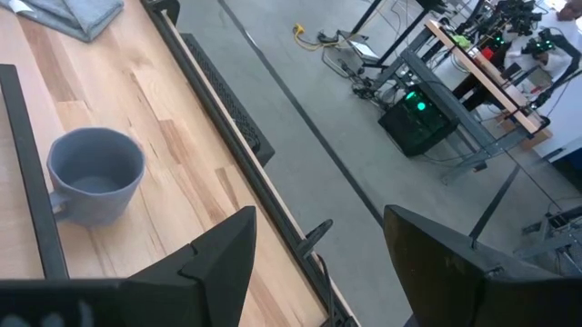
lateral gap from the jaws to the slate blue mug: 24.9 centimeters left.
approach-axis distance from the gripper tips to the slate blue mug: 23.8 centimeters.
